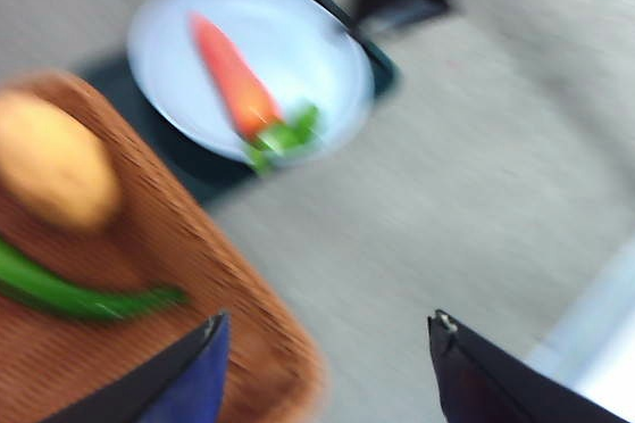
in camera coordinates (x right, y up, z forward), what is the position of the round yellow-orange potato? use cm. (-18.5, 4.5, 33.4)
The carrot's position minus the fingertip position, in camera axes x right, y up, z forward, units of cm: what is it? (-6.8, 12.9, 32.1)
